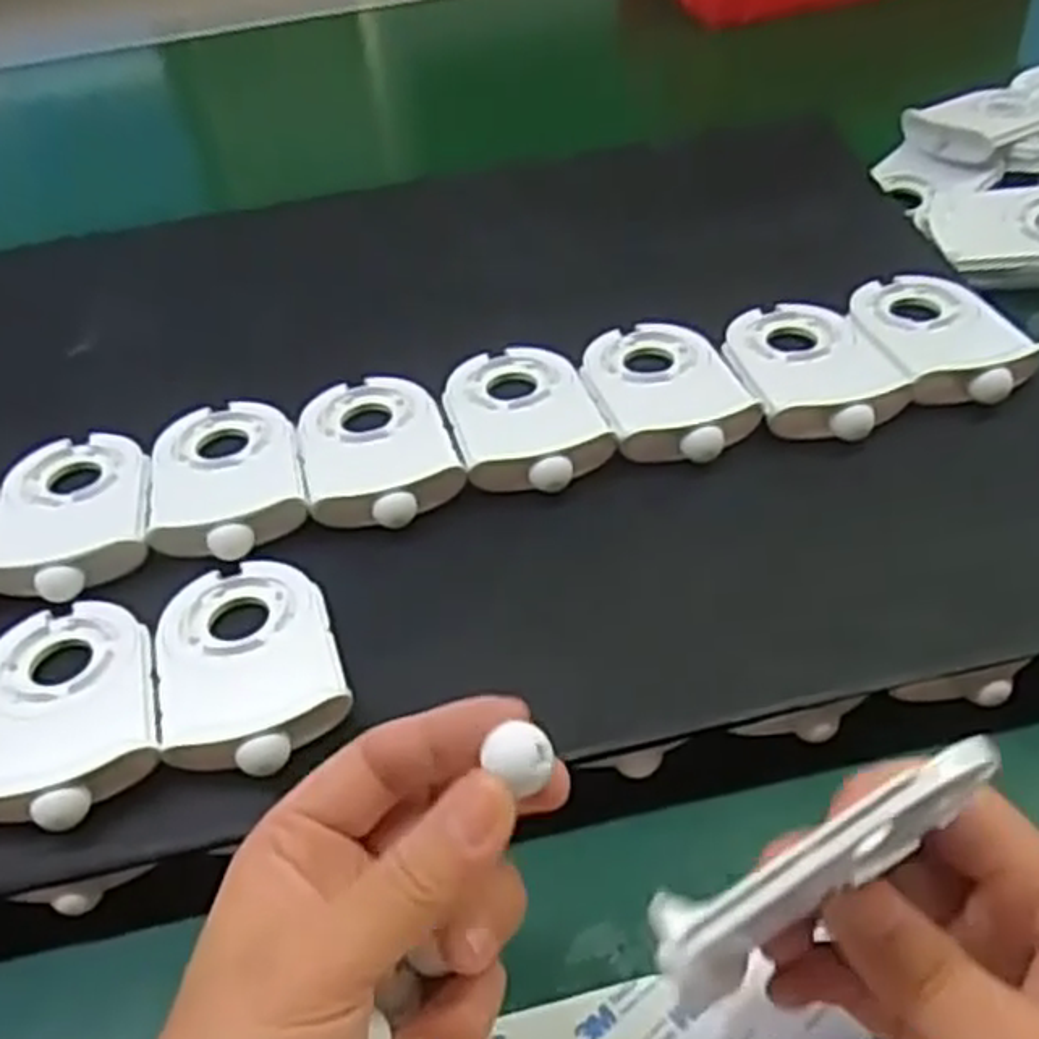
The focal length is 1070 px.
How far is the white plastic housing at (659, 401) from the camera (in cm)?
43.3
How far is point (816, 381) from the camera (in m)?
0.43
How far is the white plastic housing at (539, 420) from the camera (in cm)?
42.4
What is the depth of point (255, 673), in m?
0.35
